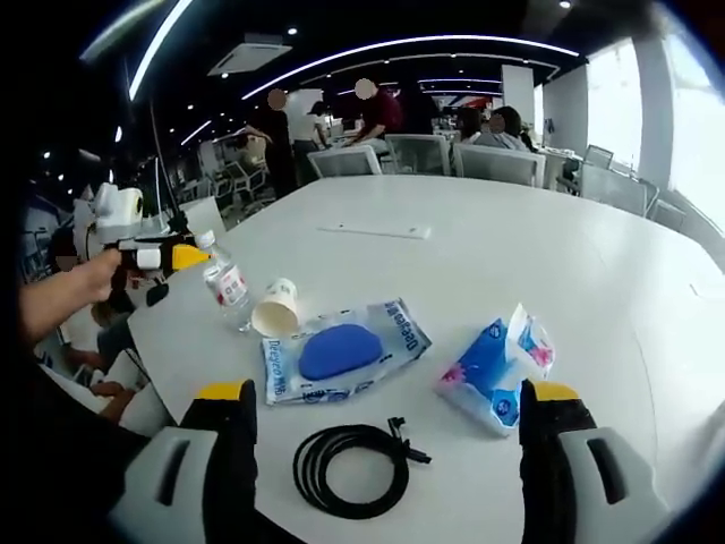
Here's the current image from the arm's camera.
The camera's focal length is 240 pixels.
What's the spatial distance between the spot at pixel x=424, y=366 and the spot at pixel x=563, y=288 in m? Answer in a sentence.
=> My estimate is 0.321 meters.
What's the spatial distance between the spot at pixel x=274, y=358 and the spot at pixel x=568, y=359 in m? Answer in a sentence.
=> My estimate is 0.427 meters.
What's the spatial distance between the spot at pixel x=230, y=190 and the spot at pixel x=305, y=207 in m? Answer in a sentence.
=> My estimate is 3.741 meters.
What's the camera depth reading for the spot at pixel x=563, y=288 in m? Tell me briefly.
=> 0.368 meters or so.
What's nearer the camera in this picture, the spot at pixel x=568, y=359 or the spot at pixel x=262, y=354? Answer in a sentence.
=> That's the spot at pixel x=568, y=359.
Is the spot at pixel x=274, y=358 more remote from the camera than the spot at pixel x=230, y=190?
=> nope
